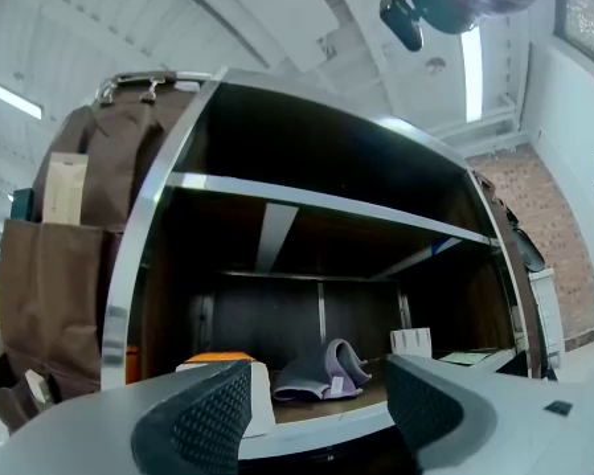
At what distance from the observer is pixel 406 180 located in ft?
1.90

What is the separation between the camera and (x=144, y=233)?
0.655ft

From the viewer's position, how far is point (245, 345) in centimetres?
54.9

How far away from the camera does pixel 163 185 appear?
0.753ft

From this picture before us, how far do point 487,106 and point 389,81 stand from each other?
138.7 centimetres

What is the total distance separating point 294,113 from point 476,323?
2.475 feet

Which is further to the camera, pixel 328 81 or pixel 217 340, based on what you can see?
pixel 328 81

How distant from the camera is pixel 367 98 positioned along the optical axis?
2.02 metres

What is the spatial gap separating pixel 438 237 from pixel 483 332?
352 millimetres

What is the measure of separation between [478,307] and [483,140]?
2.81 meters

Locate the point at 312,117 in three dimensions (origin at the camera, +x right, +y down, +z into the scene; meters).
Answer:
(0.030, -0.275, 0.424)

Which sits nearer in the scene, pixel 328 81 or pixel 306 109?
pixel 306 109

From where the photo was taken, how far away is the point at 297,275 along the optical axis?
666 mm

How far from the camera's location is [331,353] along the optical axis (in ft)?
0.98

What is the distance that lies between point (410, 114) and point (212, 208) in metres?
2.79

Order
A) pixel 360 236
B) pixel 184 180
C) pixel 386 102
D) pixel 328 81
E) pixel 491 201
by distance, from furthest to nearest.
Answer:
pixel 386 102 → pixel 328 81 → pixel 491 201 → pixel 360 236 → pixel 184 180

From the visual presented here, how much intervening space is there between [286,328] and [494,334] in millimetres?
631

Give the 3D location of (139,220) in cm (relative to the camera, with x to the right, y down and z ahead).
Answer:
(-17.6, -2.2, 19.9)

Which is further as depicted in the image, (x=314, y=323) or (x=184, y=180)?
(x=314, y=323)

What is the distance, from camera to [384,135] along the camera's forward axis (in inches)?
17.74

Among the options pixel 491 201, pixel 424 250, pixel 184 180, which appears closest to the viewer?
pixel 184 180

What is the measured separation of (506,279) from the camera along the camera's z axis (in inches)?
14.14

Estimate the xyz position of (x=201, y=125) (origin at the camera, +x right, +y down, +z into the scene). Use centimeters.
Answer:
(-17.5, -20.4, 33.2)
